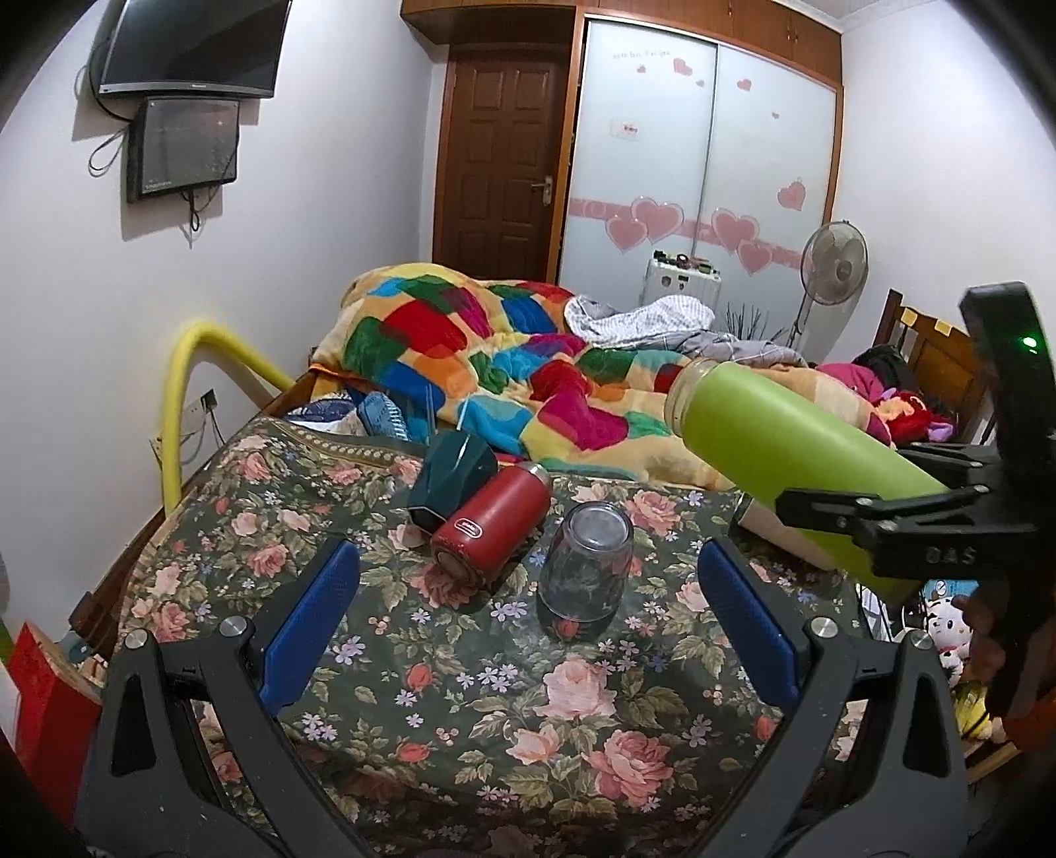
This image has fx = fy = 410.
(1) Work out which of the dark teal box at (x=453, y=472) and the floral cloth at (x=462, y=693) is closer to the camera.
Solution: the floral cloth
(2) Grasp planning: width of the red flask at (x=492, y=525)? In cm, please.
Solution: 6.3 cm
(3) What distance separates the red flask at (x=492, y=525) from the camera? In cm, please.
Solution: 32.5 cm
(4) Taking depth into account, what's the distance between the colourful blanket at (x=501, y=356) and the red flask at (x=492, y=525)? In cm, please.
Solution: 63.7 cm
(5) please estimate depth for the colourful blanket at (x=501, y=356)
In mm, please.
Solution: 914 mm
